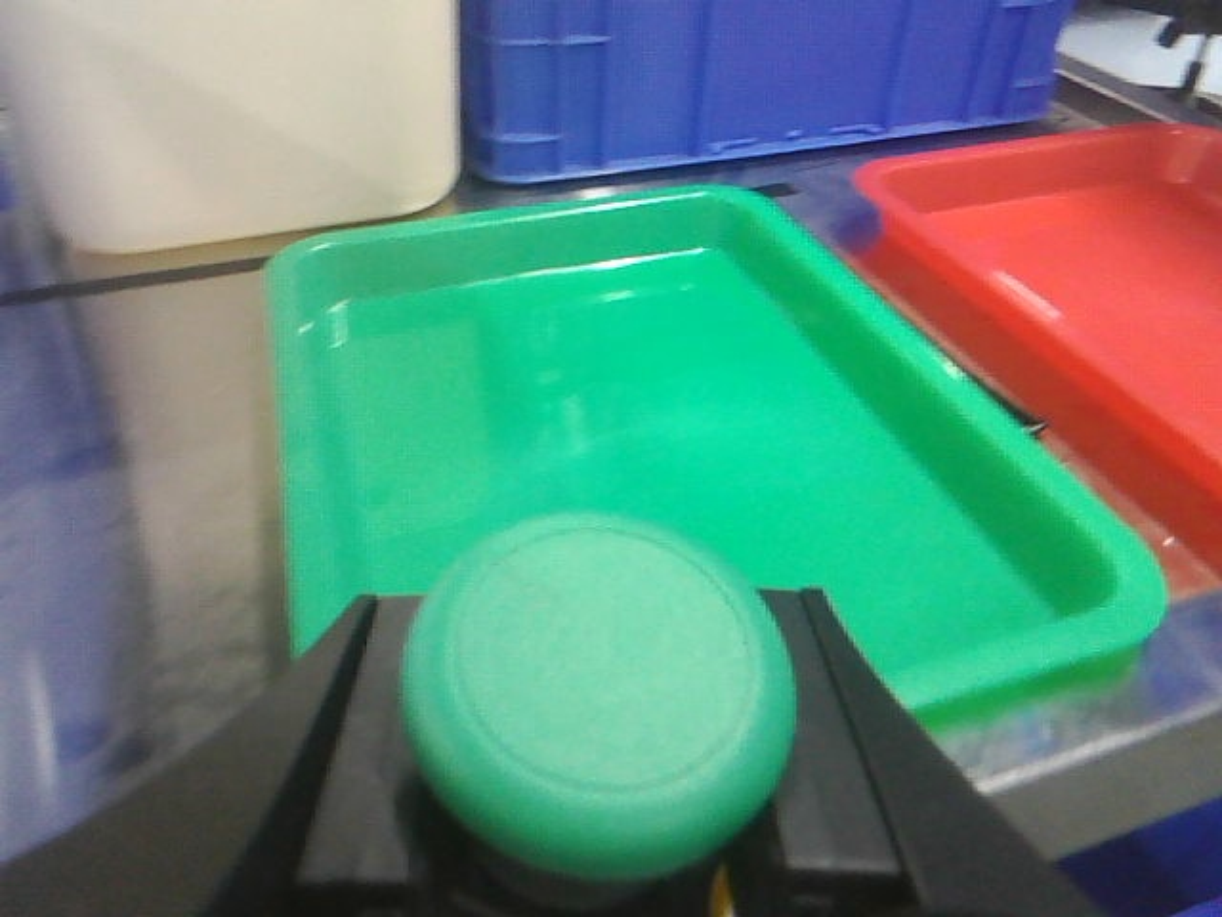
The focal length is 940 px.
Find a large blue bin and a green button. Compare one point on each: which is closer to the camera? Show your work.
Large blue bin: at (579, 86), depth ≈ 55.6 cm
Green button: at (600, 677), depth ≈ 8.4 cm
Depths: 8.4 < 55.6
Closer to the camera: green button
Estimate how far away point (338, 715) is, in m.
0.091
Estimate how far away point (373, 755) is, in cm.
8.8
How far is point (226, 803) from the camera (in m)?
0.073
